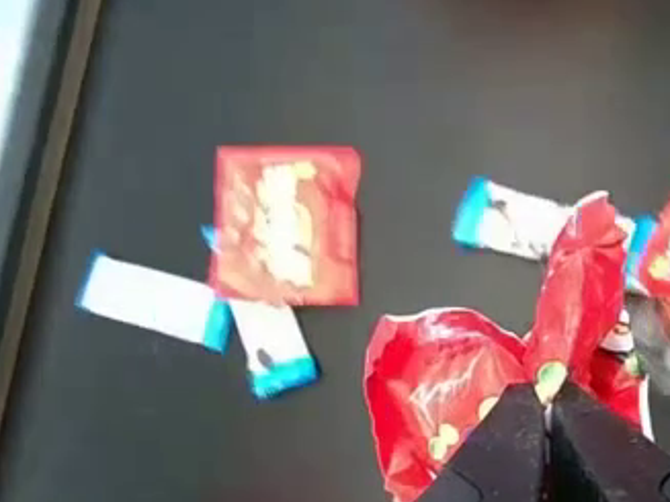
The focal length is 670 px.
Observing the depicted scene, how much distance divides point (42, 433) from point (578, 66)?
0.359m

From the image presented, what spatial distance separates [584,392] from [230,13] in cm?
37.1

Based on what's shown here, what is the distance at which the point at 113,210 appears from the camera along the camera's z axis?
0.416 metres

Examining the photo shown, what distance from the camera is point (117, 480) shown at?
38.0cm

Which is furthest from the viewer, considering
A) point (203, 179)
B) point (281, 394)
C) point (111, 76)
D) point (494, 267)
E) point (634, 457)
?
point (111, 76)

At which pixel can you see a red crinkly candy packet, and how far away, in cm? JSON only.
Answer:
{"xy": [449, 404], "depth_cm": 11.7}

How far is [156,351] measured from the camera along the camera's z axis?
387mm

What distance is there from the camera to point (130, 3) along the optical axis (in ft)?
1.454

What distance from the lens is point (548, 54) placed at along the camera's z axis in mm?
339

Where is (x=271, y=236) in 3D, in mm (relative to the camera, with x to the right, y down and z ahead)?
(-31, -7, 358)

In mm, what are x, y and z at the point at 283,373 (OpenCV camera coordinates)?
(-25, 64, 348)

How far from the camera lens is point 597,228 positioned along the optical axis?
10.5 cm

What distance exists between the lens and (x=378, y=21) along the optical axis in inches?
14.91

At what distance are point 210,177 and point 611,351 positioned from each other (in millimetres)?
317

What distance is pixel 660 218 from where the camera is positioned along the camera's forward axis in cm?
30.0

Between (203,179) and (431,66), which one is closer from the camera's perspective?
(431,66)

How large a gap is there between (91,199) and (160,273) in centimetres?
7.2

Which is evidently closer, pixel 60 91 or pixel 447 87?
pixel 447 87
